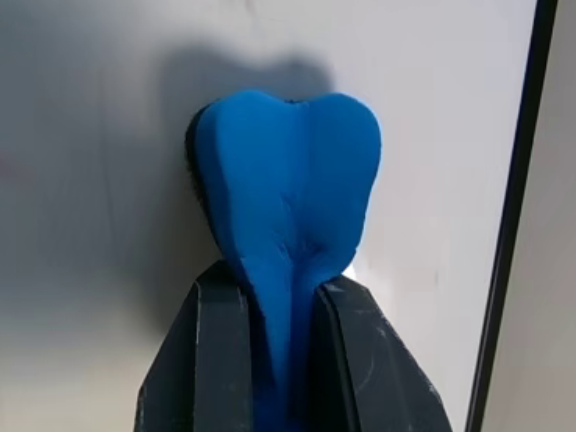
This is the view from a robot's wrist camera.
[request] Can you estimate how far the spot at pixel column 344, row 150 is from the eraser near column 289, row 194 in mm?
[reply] 12 millimeters.
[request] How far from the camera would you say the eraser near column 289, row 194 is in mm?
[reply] 108 millimeters.
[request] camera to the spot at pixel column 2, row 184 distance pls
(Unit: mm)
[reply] 115 millimeters.
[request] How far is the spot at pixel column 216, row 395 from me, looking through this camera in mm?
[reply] 81 millimeters.
